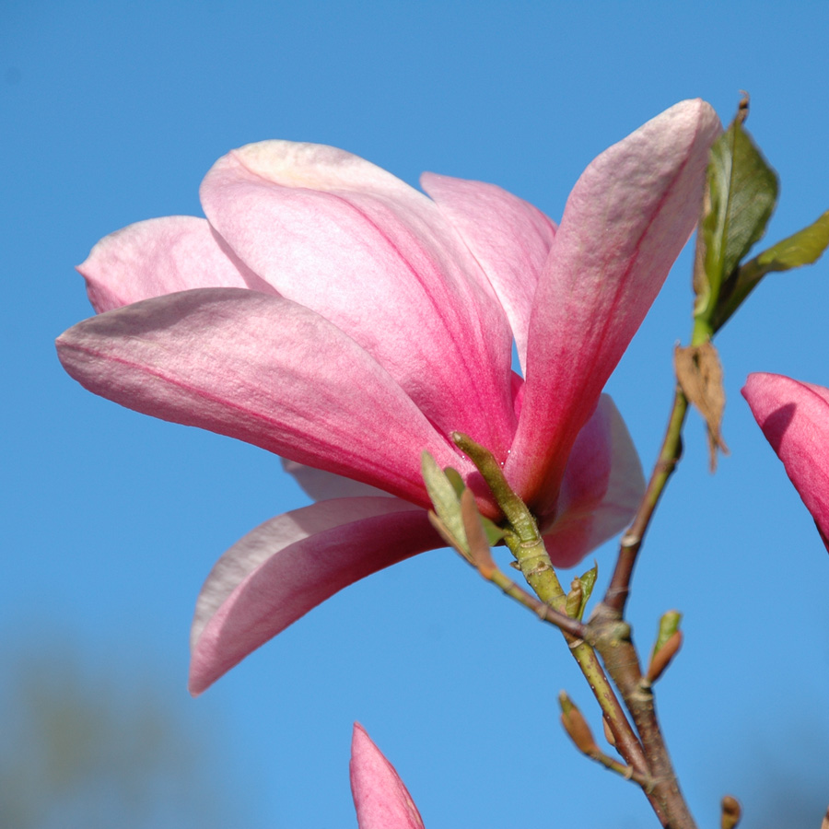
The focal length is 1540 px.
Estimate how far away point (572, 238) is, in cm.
33.5
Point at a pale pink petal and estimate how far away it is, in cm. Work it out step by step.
Location: (260, 380)
Opposite edges: (75, 325), (470, 465)
Span in the image = √((470 − 75)² + (465 − 325)²) = 419 px
Actual span ≈ 9.4 cm
Depth = focal length × actual span / span in the image = 1540 × 9.4 / 419 = 34.5 cm
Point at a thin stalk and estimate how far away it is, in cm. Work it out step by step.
Location: (647, 505)
Opposite edges: (612, 608), (683, 392)
Span in the image = √((683 − 612)² + (608 − 392)²) = 227 px
Actual span ≈ 4.4 cm
Depth = focal length × actual span / span in the image = 1540 × 4.4 / 227 = 29.9 cm
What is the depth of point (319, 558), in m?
0.385
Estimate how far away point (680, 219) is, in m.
0.339
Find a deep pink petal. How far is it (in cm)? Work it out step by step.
Location: (606, 280)
Opposite edges: (518, 487), (681, 103)
Span in the image = √((681 − 518)² + (487 − 103)²) = 417 px
Actual span ≈ 9.2 cm
Depth = focal length × actual span / span in the image = 1540 × 9.2 / 417 = 34.0 cm
